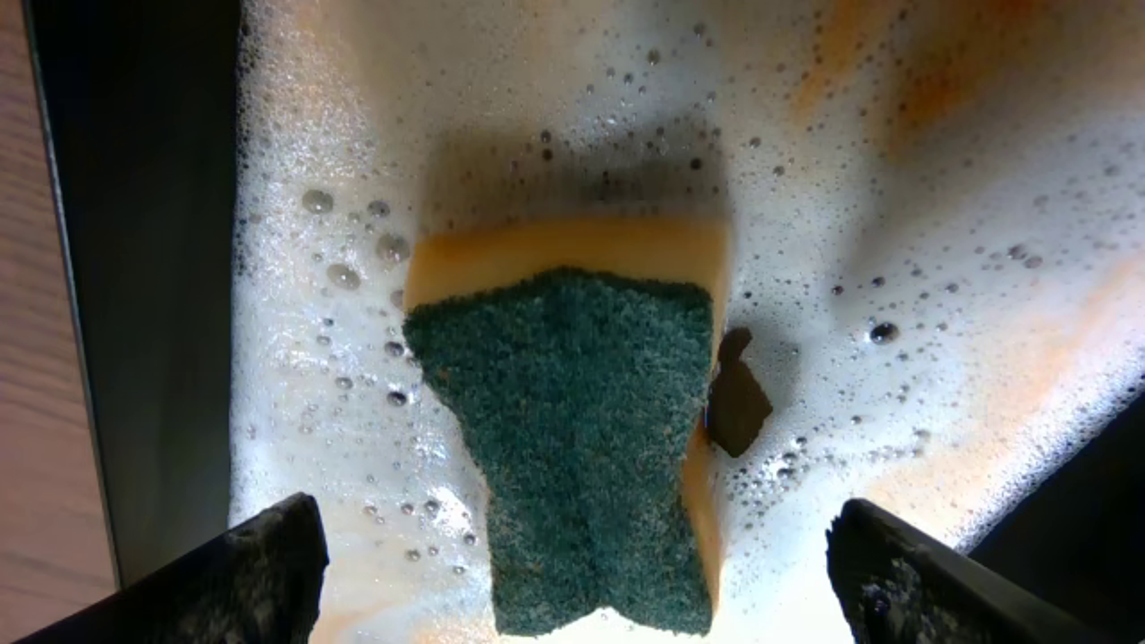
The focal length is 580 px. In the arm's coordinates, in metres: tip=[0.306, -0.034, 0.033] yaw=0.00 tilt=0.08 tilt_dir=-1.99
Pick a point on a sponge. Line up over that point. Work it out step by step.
Sponge: at (564, 403)
Going straight down, the gripper lands at: (572, 491)
Error right in the picture: about -0.001 m
Error up in the picture: about 0.019 m
Picture right, in the arm's axes = (cos(yaw), sin(yaw)) = (cos(0.00), sin(0.00)) = (1.000, 0.000)
Picture up, in the arm's axes = (-sin(yaw), cos(yaw)) = (0.000, 1.000)
Move = error right * picture right + error up * picture up = -0.001 * (1.000, 0.000) + 0.019 * (0.000, 1.000) = (-0.001, 0.019) m
New position = tip + move = (0.306, -0.034) + (-0.001, 0.019) = (0.305, -0.015) m
Length of the move = sqrt((-0.001)^2 + 0.019^2) = 0.019 m
Lined up before the move (within 0.02 m)? 0.019 < 0.02, so yes
